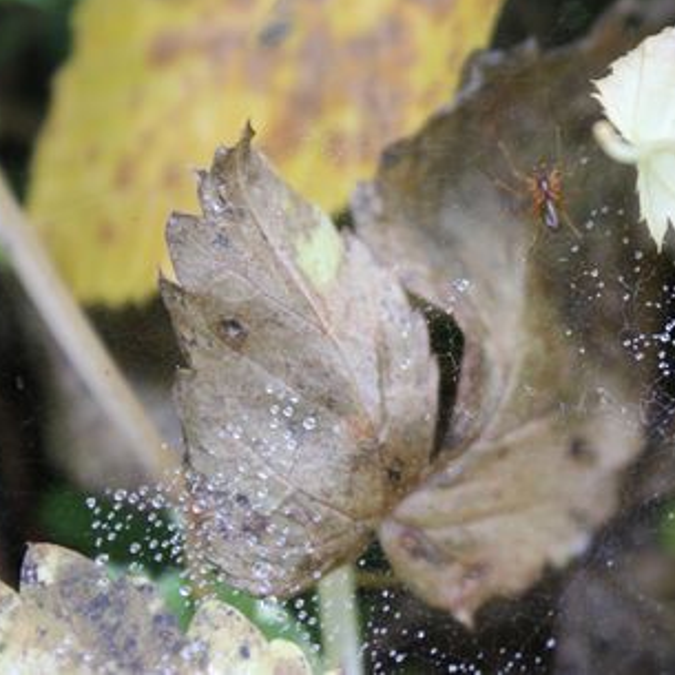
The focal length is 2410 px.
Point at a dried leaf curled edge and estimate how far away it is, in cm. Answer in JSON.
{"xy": [372, 403], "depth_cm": 19.8}
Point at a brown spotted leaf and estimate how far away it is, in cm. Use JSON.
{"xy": [518, 315], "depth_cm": 20.0}
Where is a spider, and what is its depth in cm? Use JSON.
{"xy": [541, 193], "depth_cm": 19.8}
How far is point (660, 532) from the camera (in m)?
0.209
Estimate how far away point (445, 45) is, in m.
0.223
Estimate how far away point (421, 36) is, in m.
0.225
